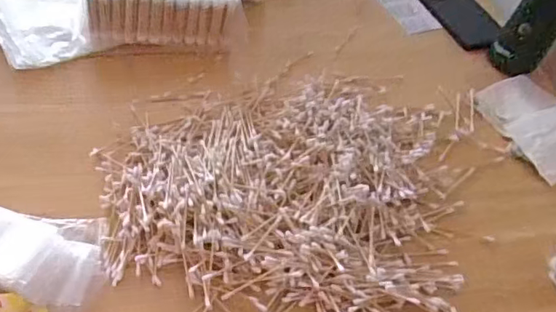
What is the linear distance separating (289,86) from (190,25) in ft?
0.50

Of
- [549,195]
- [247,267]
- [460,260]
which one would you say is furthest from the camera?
[549,195]

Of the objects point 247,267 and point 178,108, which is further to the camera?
point 178,108

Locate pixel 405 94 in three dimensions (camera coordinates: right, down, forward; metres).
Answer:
(0.150, -0.072, 0.691)

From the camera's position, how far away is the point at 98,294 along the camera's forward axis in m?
0.45

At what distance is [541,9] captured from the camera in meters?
0.69

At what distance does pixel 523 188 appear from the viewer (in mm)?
616

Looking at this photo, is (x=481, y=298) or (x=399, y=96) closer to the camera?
(x=481, y=298)

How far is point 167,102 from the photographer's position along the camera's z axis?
0.63 m

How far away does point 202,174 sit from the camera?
1.719 ft

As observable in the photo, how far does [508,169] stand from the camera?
63.1cm

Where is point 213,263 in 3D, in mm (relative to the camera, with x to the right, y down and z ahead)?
(-61, 100, 481)

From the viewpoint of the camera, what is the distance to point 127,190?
0.52 meters

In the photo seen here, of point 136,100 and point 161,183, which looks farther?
point 136,100

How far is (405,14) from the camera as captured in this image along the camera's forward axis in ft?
2.63

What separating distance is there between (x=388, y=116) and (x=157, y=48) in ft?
0.99

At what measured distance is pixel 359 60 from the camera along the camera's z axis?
0.73m

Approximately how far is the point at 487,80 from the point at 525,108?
0.215 feet

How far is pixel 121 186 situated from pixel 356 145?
0.25 meters

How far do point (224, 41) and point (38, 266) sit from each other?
39.2 centimetres

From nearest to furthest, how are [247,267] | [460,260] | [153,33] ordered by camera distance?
[247,267], [460,260], [153,33]

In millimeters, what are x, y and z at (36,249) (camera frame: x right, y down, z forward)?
(-222, 85, 451)

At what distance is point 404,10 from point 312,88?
0.24 metres
